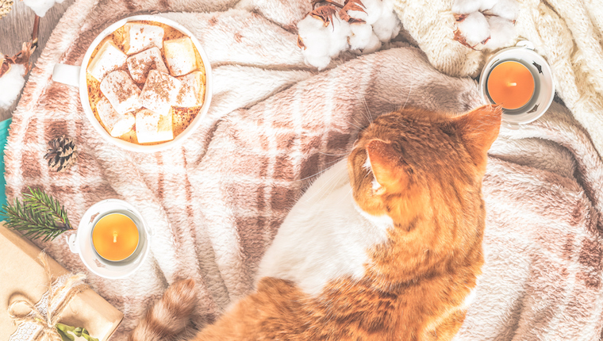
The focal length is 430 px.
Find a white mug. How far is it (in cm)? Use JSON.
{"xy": [79, 82], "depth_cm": 31.8}
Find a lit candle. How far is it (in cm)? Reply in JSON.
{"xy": [510, 85], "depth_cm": 35.7}
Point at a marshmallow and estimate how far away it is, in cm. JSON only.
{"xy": [120, 91], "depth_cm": 32.1}
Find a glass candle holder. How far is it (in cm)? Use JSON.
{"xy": [518, 84], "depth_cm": 35.9}
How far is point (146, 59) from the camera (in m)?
0.326
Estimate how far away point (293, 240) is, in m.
0.336
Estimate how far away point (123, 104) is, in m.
0.320
